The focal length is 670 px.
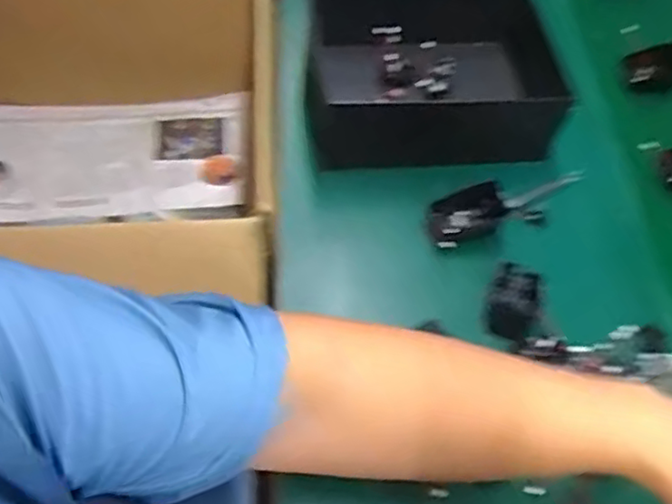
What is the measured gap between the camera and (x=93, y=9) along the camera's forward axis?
71.4 centimetres

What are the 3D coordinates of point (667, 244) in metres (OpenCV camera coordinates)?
(0.325, -0.008, 0.651)

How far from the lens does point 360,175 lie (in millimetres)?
655

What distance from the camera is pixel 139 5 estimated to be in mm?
715

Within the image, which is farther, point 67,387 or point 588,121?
point 588,121

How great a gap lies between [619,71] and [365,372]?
543 millimetres

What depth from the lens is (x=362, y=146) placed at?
2.400 ft

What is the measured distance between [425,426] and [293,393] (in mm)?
80

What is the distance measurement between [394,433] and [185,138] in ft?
1.833

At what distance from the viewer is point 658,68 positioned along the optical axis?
2.409 feet

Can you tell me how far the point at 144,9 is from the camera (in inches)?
28.44

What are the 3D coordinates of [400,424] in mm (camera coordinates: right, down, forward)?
(38, 102, 391)

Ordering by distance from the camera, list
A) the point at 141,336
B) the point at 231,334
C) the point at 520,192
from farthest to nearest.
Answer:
the point at 520,192 > the point at 231,334 > the point at 141,336

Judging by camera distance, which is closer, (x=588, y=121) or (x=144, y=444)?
(x=144, y=444)

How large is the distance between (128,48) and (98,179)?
15.9cm

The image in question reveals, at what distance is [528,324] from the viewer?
1.815 ft

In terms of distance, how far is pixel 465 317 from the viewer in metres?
0.570

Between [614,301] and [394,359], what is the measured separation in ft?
1.034

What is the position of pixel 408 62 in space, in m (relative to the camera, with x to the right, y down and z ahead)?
(0.076, -0.200, 0.701)

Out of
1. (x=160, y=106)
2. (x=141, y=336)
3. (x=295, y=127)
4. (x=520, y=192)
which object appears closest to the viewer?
(x=141, y=336)

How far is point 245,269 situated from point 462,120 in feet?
1.069

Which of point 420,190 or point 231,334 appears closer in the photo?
point 231,334

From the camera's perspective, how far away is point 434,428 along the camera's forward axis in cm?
39.0
